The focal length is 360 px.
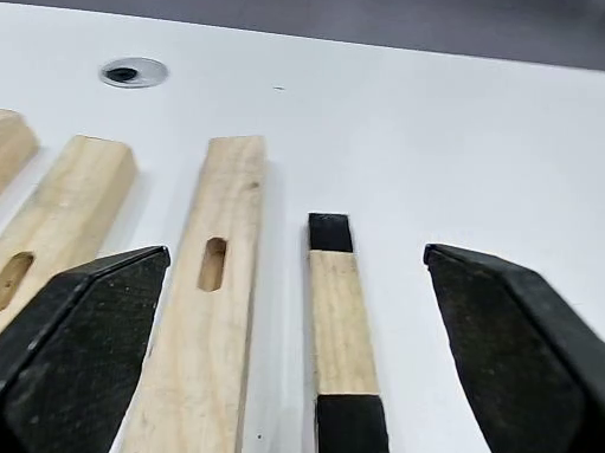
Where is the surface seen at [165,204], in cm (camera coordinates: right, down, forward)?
(-8.1, -1.3, 21.1)

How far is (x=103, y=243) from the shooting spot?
18.6cm

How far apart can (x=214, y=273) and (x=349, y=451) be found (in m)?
0.087

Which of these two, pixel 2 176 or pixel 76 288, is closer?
pixel 76 288

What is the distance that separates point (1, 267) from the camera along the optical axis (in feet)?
0.494

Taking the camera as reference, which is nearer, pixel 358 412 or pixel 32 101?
pixel 358 412

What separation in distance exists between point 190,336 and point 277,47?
1.103ft

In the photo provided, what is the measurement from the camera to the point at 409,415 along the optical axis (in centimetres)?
14.3

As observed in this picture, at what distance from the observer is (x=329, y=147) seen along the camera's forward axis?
266 millimetres

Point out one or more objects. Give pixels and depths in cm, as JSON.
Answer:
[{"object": "short black-tipped wooden crossbar", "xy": [342, 330], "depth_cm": 15.2}]

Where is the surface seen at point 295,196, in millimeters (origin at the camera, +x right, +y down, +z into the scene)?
(-5, -18, 225)

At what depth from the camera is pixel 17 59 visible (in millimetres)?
317

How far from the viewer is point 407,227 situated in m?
0.216

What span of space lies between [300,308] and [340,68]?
0.276 meters

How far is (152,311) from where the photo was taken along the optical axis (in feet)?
0.298

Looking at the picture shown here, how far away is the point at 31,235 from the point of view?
0.534 ft

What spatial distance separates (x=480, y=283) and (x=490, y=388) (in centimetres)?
2.0

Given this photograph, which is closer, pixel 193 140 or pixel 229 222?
pixel 229 222
